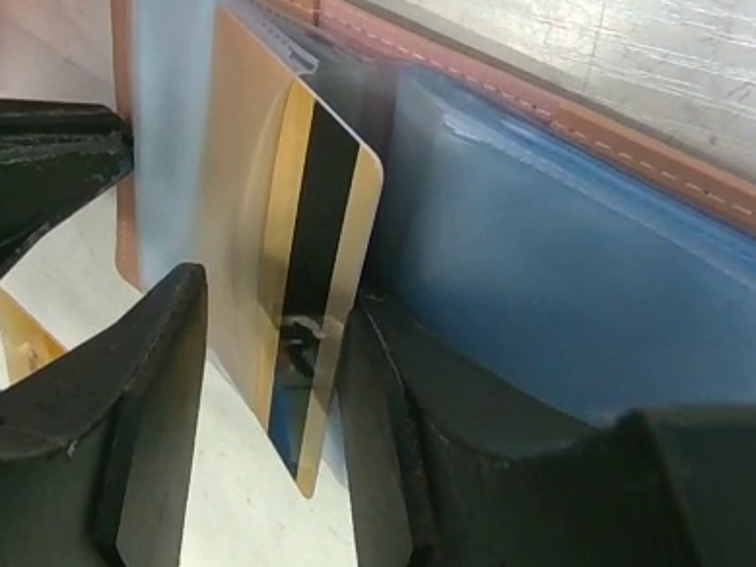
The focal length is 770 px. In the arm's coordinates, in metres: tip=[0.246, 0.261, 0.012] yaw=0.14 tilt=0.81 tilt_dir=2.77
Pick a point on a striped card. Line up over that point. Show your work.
Striped card: pixel (294, 259)
Going straight down, the gripper lands at: (270, 283)
Error right in the picture ≈ 0.011 m
Error up in the picture ≈ 0.013 m
Picture right, in the arm's axes = (cos(yaw), sin(yaw)) = (cos(0.14), sin(0.14)) = (0.990, 0.140)
Picture up, in the arm's axes = (-sin(yaw), cos(yaw)) = (-0.140, 0.990)
Move = error right · picture right + error up · picture up = 0.011 · (0.990, 0.140) + 0.013 · (-0.140, 0.990) = (0.009, 0.014) m
Goal = tip + move = (0.246, 0.261) + (0.009, 0.014) = (0.255, 0.275) m
Distance to move = √(0.009² + 0.014²) = 0.017 m
Lined up to begin with (within 0.02 m)? 0.017 < 0.02, so yes
